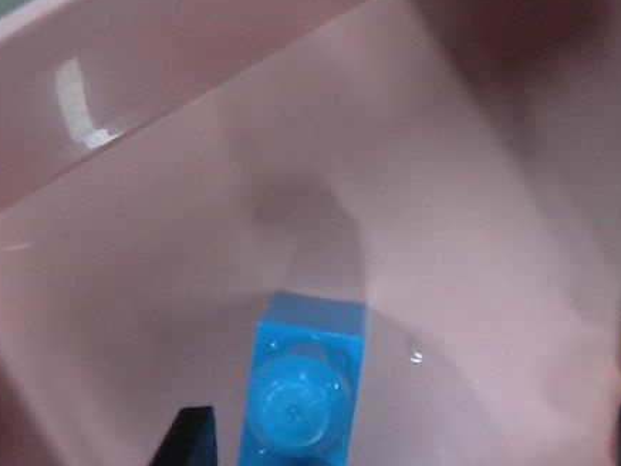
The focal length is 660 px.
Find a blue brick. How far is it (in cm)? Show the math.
Pixel: (310, 340)
Edge pixels: (246, 401), (352, 417)
Apparent size = √((352 − 246)² + (417 − 401)²) = 107 px
True size ≈ 2.9 cm
Depth = focal length × true size ÷ apparent size = 660 × 2.9 ÷ 107 = 17.9 cm
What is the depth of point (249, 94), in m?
0.23
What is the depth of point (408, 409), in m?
0.23
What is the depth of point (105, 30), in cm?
13.7
